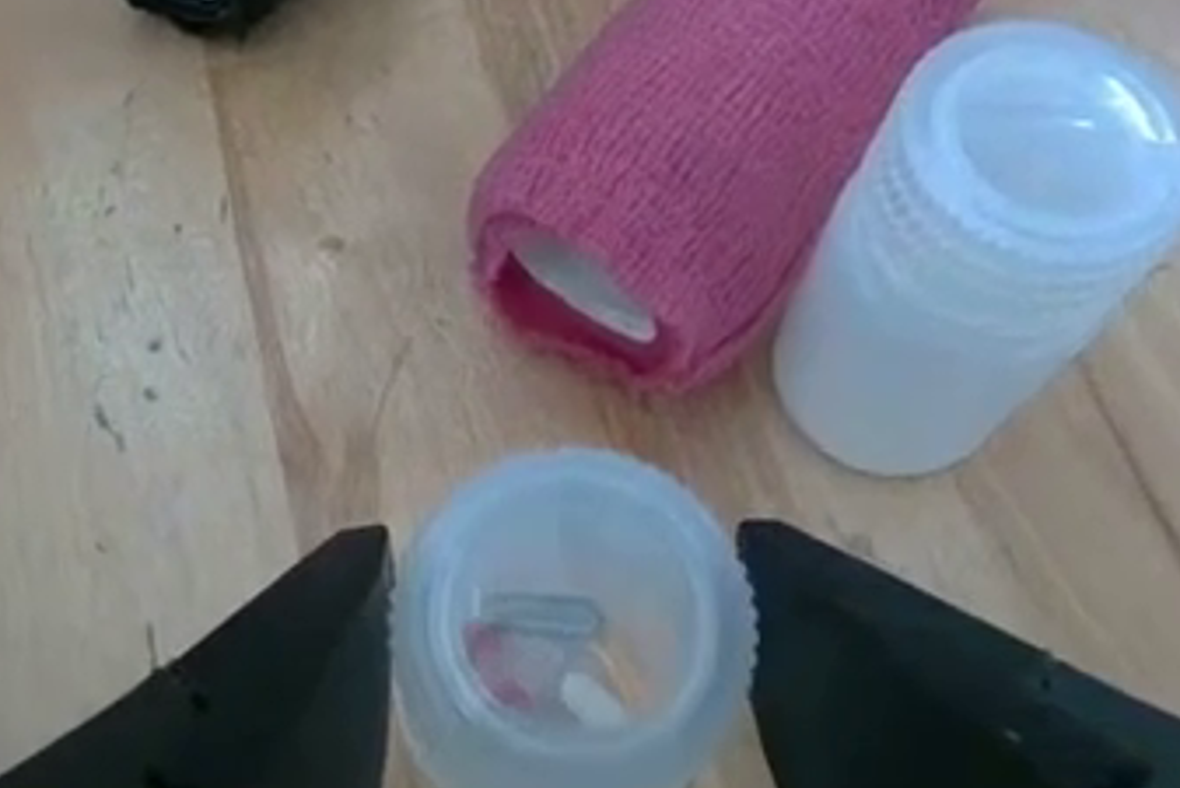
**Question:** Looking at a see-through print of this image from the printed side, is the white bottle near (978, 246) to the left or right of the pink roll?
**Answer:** right

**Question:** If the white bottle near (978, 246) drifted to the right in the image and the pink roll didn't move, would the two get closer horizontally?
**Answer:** no

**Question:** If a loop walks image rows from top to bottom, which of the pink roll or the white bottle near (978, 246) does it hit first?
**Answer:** the pink roll

